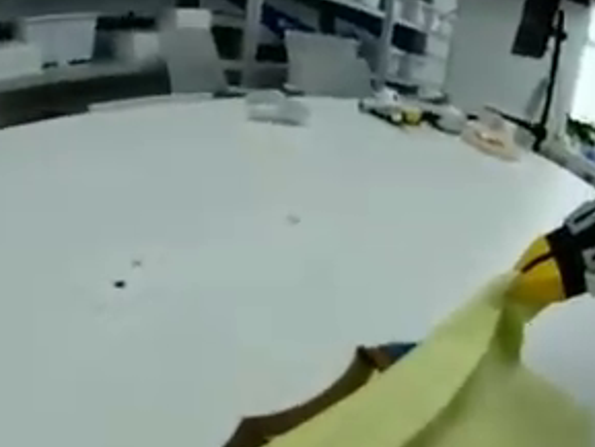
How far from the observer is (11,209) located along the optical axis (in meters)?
0.422

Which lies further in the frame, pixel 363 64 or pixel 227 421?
pixel 363 64

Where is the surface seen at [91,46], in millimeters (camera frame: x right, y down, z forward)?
(-967, -966, 1957)

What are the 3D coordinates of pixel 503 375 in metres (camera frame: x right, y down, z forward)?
(0.171, 0.107, 0.309)

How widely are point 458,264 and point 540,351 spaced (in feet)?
0.491

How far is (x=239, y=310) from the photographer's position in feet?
1.118

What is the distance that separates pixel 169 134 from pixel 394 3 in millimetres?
3280

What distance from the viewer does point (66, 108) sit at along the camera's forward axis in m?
2.198

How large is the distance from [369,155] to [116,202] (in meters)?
0.520

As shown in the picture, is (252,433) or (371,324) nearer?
(252,433)

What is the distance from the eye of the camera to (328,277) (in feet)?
1.361

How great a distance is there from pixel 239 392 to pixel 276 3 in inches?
137.68

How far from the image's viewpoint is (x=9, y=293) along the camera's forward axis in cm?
29.7

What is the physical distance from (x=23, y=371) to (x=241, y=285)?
19.5 cm

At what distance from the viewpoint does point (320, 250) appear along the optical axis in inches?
18.05

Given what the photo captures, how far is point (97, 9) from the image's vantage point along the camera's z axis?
7.239ft

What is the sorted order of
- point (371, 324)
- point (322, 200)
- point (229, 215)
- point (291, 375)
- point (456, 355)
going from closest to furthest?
point (456, 355) < point (291, 375) < point (371, 324) < point (229, 215) < point (322, 200)

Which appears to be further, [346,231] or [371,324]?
[346,231]

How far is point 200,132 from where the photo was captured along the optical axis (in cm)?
77.4

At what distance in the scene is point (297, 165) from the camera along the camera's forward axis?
69.5cm

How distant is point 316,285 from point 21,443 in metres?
0.278

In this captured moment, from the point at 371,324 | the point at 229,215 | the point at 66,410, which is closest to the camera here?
the point at 66,410

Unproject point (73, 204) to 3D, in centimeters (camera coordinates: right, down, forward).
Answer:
(-24.9, -2.9, 44.9)
